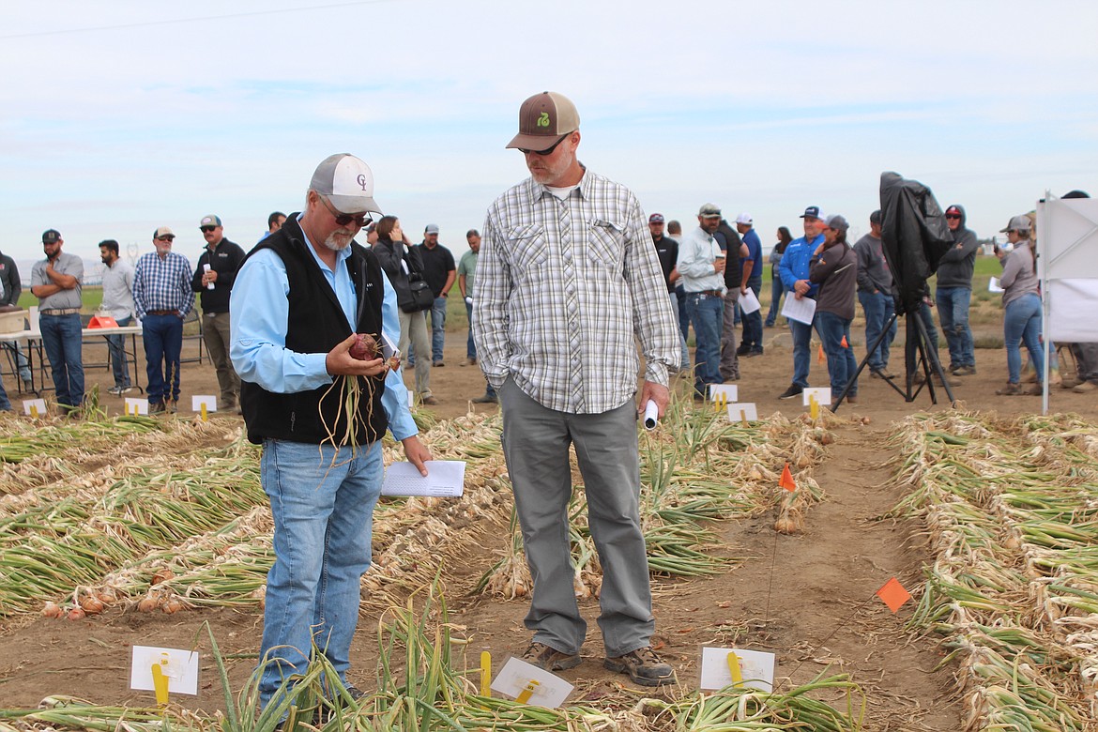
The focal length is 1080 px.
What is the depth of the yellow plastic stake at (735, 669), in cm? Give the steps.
Edge pixels: (731, 650), (738, 684)
Actual size across the view ≈ 10.2 cm
Apparent size = sqrt((738 - 731)^2 + (684 - 650)^2) = 35 px
Distance from the camera = focal length * actual size / apparent size = 1080 * 10.2 / 35 = 314.7 cm
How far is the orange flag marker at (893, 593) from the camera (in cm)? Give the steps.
Edge pixels: (884, 584), (903, 604)
Actual size across the view ≈ 9.4 cm
Apparent size = sqrt((903 - 884)^2 + (604 - 584)^2) = 28 px
Distance from the camera = focal length * actual size / apparent size = 1080 * 9.4 / 28 = 362.6 cm
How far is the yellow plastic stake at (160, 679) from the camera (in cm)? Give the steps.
Edge pixels: (160, 659), (165, 705)
Actual size across the view ≈ 13.4 cm
Apparent size = sqrt((165 - 160)^2 + (705 - 659)^2) = 46 px
Distance from the camera = focal length * actual size / apparent size = 1080 * 13.4 / 46 = 314.6 cm
